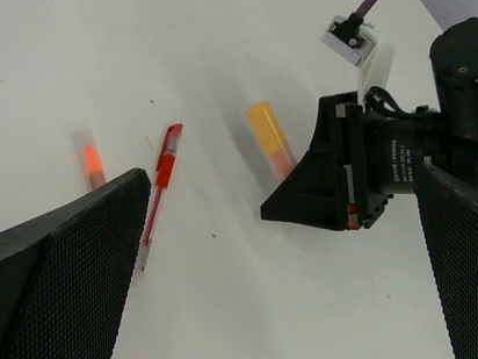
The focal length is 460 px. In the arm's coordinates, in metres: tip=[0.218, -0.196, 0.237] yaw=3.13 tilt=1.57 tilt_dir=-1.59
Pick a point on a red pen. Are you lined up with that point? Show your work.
Red pen: pixel (166, 160)
Where the gripper would land if lowered vertically: (128, 337)
Gap right in the image ≈ 0.001 m
Gap up in the image ≈ 0.139 m
Image right, in the arm's axes = (cos(yaw), sin(yaw)) = (cos(3.13), sin(3.13)) = (-1.000, 0.012)
Image up, in the arm's axes = (-sin(yaw), cos(yaw)) = (-0.012, -1.000)
Move = gap right · image right + gap up · image up = 0.001 · (-1.000, 0.012) + 0.139 · (-0.012, -1.000) = (-0.003, -0.139) m
New position = tip + move = (0.218, -0.196) + (-0.003, -0.139) = (0.215, -0.335) m
Length of the move = √((-0.003)² + (-0.139)²) = 0.139 m
Lined up (within 0.02 m)? 0.139 ≥ 0.02, so no
